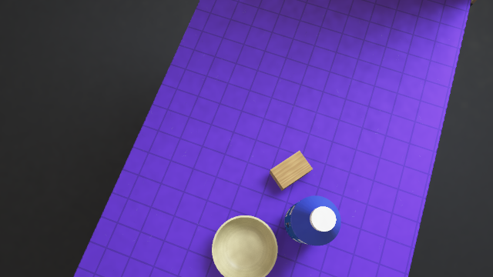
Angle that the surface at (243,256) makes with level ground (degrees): 0°
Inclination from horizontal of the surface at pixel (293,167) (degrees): 0°
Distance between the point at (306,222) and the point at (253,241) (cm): 15.4 centimetres
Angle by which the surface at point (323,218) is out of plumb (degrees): 90°
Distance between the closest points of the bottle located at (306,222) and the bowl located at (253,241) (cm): 2.2 centimetres
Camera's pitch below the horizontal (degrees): 75°
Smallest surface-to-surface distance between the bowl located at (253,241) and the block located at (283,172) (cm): 6.1 centimetres
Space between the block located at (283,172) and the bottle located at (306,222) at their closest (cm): 3.0 centimetres
